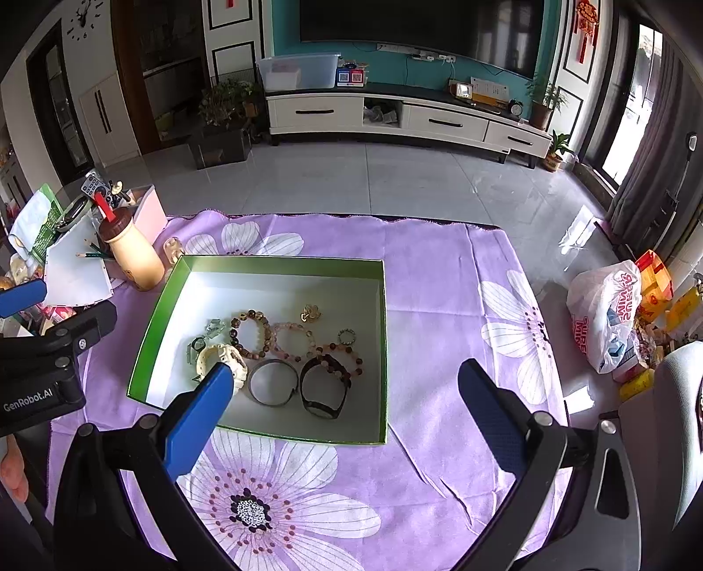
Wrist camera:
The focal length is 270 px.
**The long white media cabinet located at (404,118) is how far from the camera? Measure in m. Just the number.**
1.44

**The purple flowered tablecloth located at (439,286) is how far from the camera? Measure in m. Just the number.**
0.39

**The glossy tiled floor located at (374,180) is how far from the camera? Measure in m. Just the number.**
1.36

**The surface at (226,273) is how far from the camera? Measure in m. Just the number.**
0.35

**The surface at (519,159) is how far from the camera? Measure in m. Just the number.**
1.72

